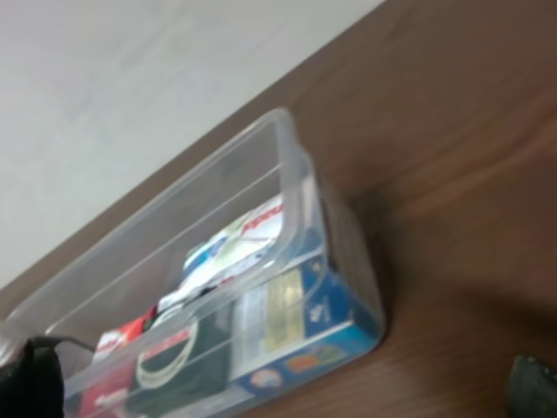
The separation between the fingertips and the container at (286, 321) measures 166 mm.
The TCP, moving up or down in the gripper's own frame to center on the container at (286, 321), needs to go 88 mm down.
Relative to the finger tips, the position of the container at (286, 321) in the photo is higher.
